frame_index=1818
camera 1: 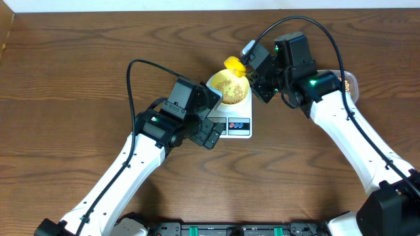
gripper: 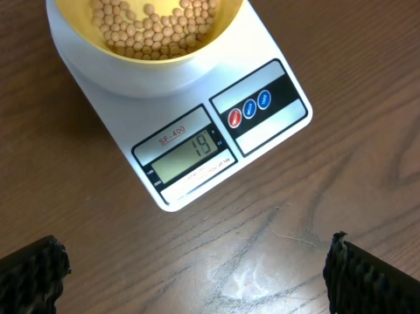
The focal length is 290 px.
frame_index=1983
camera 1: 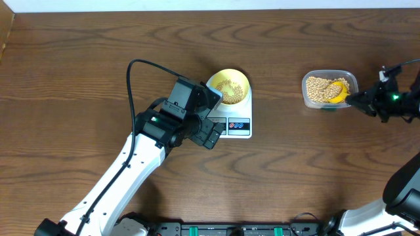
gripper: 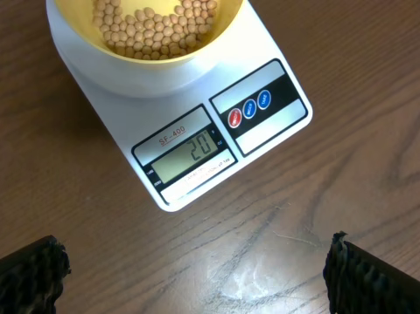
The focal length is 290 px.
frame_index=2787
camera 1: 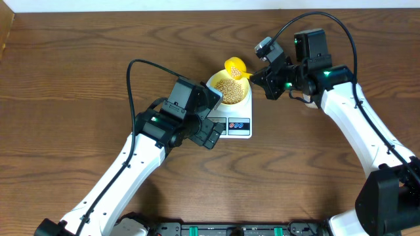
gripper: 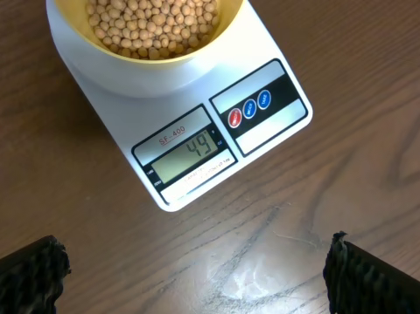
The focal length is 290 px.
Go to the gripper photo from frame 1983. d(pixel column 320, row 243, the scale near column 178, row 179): 14.0 centimetres.
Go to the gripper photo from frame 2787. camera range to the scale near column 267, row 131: 23.6 centimetres.
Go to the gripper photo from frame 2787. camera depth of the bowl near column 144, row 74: 19.2 centimetres.
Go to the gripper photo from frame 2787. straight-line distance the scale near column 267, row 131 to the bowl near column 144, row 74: 10.7 centimetres.
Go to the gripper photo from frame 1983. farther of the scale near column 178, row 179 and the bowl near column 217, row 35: The scale.
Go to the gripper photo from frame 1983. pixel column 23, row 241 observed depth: 22.5 centimetres.
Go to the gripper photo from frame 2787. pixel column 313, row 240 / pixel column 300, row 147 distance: 8.4 centimetres.
